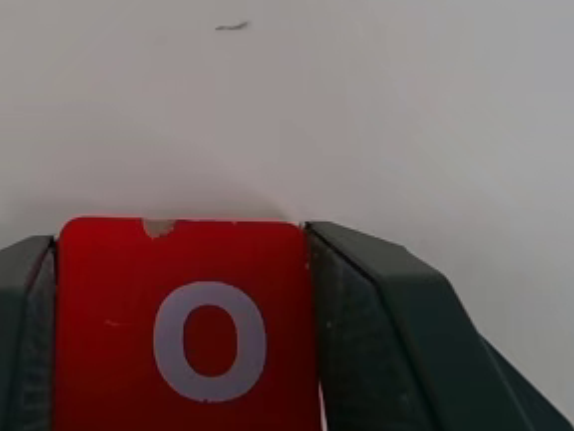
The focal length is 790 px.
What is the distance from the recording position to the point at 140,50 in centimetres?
12.7

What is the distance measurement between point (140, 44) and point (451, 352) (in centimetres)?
7.8

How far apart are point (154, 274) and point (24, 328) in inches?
1.05

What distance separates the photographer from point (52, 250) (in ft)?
0.31

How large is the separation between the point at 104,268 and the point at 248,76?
48mm

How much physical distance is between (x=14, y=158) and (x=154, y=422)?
0.05 m

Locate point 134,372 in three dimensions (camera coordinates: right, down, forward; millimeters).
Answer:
(-18, 19, 93)

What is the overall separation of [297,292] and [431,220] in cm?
3.6

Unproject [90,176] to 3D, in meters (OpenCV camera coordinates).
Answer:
(-0.030, -0.006, 0.119)

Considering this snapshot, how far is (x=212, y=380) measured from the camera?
0.10 m

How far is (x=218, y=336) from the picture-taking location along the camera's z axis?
96mm

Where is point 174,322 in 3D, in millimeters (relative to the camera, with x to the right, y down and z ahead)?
(-14, 13, 95)

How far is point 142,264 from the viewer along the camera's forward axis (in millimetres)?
96

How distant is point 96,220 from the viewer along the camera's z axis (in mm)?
97

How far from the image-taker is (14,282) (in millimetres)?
76

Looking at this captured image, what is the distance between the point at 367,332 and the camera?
8.0cm

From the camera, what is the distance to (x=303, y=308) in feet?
0.32

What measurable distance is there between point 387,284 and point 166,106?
60mm
